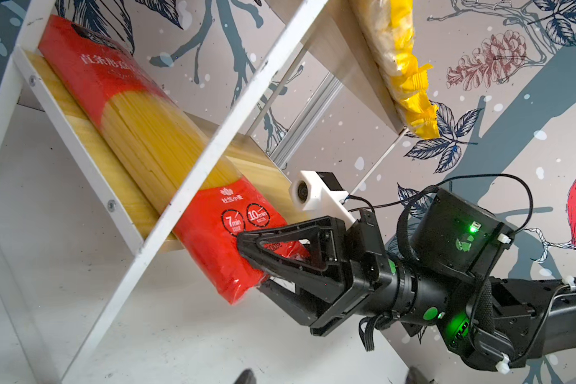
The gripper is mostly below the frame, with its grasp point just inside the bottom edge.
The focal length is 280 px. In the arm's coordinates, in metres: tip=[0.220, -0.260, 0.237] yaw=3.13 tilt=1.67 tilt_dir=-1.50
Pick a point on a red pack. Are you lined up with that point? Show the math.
Red pack: at (155, 147)
Spot straight below the gripper: below the picture
Offset right in the picture ≈ -0.133 m
Offset up in the picture ≈ 0.144 m
Picture right, in the arm's axes = (cos(yaw), sin(yaw)) = (cos(3.13), sin(3.13)) = (-1.000, 0.012)
Picture up, in the arm's axes = (-sin(yaw), cos(yaw)) = (-0.012, -1.000)
Move = offset right × picture right + offset up × picture up = -0.133 × (-1.000, 0.012) + 0.144 × (-0.012, -1.000) = (0.131, -0.146) m
Target = tip + move = (0.220, -0.260) + (0.131, -0.146) = (0.351, -0.406) m
Distance to move = √(0.131² + (-0.146)²) = 0.196 m
Lined up (within 0.02 m)? 0.196 ≥ 0.02, so no
